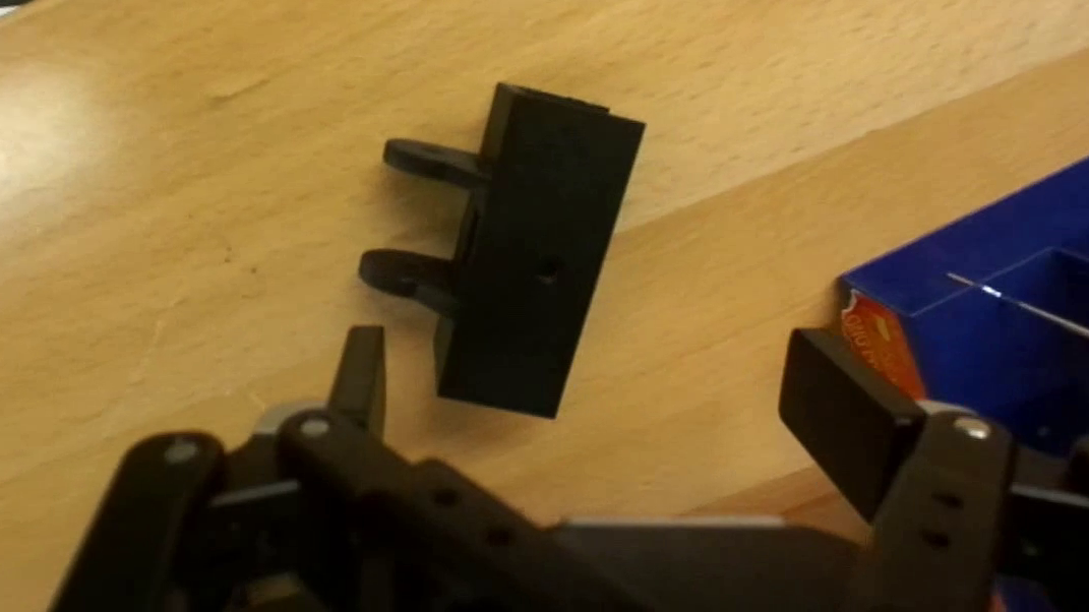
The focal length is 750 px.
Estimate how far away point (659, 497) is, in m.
0.237
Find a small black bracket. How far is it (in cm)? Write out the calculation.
Pixel: (545, 178)
Edge pixels: (437, 389), (529, 89)
Size in pixels = √((529 − 437)² + (389 − 89)²) = 314 px
Actual size ≈ 7.6 cm
Depth = focal length × actual size / size in pixels = 750 × 7.6 / 314 = 18.2 cm
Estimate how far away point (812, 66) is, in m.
0.199
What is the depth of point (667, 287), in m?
0.216
